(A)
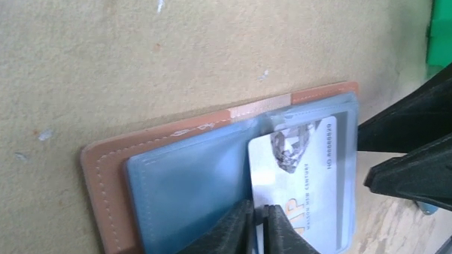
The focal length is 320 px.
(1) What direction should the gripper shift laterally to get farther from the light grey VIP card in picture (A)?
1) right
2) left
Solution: 2
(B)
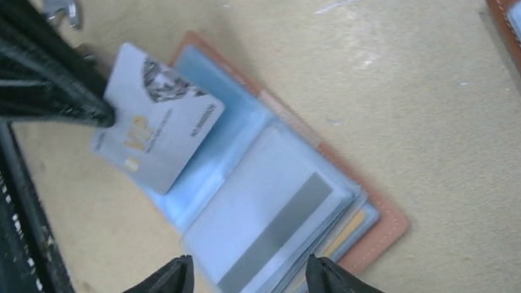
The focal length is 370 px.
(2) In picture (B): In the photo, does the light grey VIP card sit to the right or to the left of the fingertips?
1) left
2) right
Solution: 1
